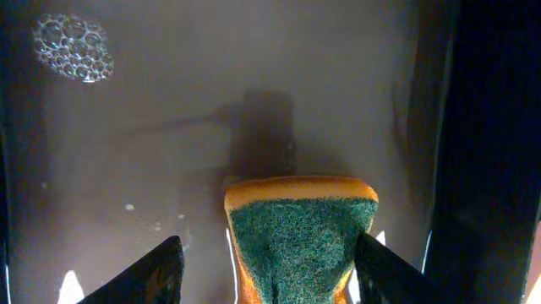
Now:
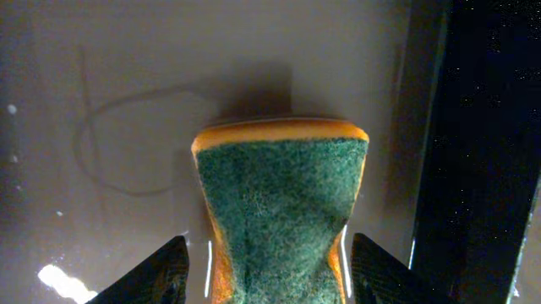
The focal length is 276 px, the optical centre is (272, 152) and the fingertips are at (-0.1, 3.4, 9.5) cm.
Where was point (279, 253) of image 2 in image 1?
[299, 300]
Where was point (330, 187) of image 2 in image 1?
[346, 243]
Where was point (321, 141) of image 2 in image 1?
[339, 202]
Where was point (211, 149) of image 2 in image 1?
[243, 209]
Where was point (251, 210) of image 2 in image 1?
[276, 259]
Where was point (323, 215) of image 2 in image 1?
[339, 267]
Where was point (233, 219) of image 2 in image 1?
[263, 268]
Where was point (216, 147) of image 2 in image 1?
[247, 206]
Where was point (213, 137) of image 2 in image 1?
[242, 194]
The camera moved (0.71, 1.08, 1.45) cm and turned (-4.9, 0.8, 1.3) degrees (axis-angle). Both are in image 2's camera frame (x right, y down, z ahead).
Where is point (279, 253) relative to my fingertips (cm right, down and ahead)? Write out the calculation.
In image 1: (299, 300)
Lens distortion: small
Corrected for the turn = (299, 300) rotated by (4.9, -0.8, -1.3) degrees = (297, 270)
Parallax in x = 297 - 279 = 18 px
Pixels from centre = 297 - 272 = 25 px
Depth = (focal length · move right - pixels from centre · move ahead) / parallax = (276 · 0.71 - 25 · 1.45) / 18 = (195.96 - 36.25) / 18 = 159.71 / 18 = 8.9 cm
Right of the camera = (x - centre x) · depth / focal length = (279 - 272) · 8.9 / 276 = 0.2 cm
Down from the camera = (y - centre y) · depth / focal length = (253 - 152) · 8.9 / 276 = 3.3 cm
From the fingertips = (right, down, depth) - fingertips = (0.2, 3.3, 8.9) - (-0.1, 3.4, 9.5) = (0.3, -0.1, -0.6) cm
Between the fingers? yes
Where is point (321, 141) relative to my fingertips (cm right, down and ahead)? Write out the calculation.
In image 1: (339, 202)
Lens distortion: small
Corrected for the turn = (339, 202) rotated by (4.9, -0.8, -1.3) degrees = (335, 176)
Parallax in y = 176 - 141 = 35 px
Pixels from centre = 176 - 152 = 24 px
Depth = (focal length · move down - pixels from centre · move ahead) / parallax = (276 · 1.08 - 24 · 1.45) / 35 = (298.08 - 34.8) / 35 = 263.28 / 35 = 7.5 cm
Right of the camera = (x - centre x) · depth / focal length = (321 - 272) · 7.5 / 276 = 1.3 cm
Down from the camera = (y - centre y) · depth / focal length = (141 - 152) · 7.5 / 276 = -0.3 cm
From the fingertips = (right, down, depth) - fingertips = (1.3, -0.3, 7.5) - (-0.1, 3.4, 9.5) = (1.4, -3.7, -2.0) cm
Between the fingers? no
